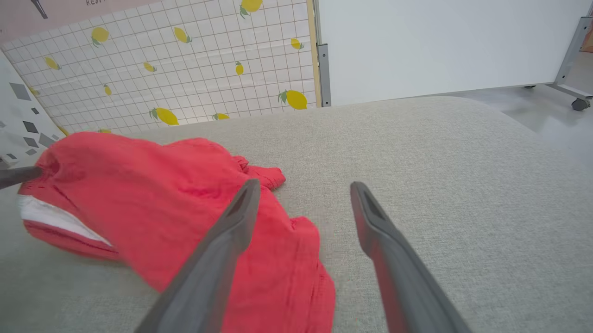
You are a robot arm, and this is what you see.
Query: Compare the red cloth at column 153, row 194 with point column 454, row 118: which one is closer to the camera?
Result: The red cloth at column 153, row 194.
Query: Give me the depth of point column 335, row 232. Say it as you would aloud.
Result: Twenty-two centimetres.
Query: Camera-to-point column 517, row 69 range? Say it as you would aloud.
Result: One hundred one centimetres.
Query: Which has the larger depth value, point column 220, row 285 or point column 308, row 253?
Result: Point column 308, row 253.
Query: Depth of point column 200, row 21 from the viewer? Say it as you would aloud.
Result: Seventy-nine centimetres.
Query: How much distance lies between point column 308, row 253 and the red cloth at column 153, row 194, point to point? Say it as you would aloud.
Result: Fourteen centimetres.
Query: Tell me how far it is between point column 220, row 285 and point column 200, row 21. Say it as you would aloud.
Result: Ninety-five centimetres.
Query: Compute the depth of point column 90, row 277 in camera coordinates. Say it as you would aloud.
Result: Twenty-two centimetres.
